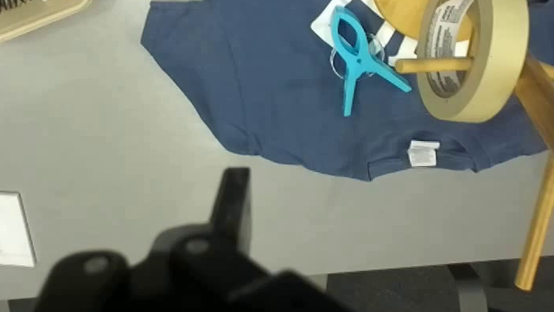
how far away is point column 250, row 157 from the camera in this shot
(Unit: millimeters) I'd estimate 731 mm.
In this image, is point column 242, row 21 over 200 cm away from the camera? No
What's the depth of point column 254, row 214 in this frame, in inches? Depth: 31.0 in.
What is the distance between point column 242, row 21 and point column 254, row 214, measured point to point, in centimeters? I get 27.9 cm.
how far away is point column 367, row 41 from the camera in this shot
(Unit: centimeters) Point column 367, row 41 sits about 62.0 cm away.
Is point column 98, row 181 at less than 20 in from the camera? No
